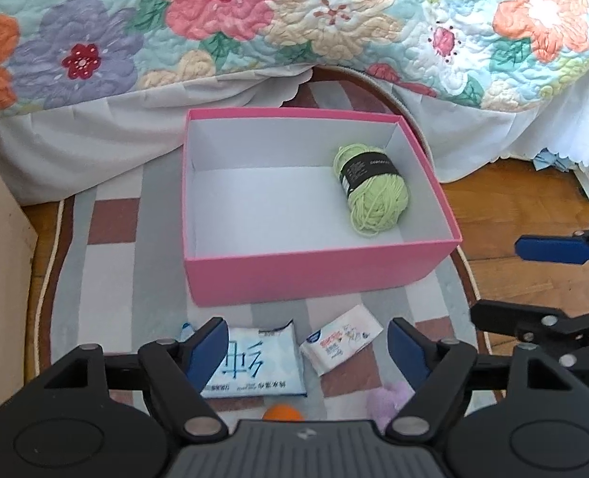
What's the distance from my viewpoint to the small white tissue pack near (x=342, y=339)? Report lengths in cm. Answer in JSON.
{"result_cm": 36.3}
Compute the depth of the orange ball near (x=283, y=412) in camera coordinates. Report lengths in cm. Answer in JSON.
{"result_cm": 30.2}
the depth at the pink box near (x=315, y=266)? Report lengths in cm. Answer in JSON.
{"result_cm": 33.3}
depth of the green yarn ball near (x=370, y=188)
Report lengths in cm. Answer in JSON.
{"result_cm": 42.9}
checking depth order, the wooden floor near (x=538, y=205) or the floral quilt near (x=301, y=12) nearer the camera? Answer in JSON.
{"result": "floral quilt"}
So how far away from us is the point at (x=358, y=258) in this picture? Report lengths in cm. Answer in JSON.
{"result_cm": 33.4}
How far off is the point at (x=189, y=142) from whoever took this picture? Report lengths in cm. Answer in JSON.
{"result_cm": 39.9}
